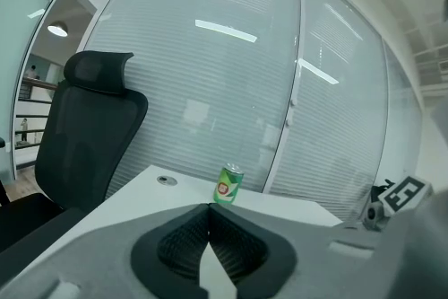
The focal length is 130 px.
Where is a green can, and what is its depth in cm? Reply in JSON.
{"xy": [230, 179], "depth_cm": 35.4}
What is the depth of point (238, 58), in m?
0.54
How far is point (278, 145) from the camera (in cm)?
57.0
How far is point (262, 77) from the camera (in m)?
0.55
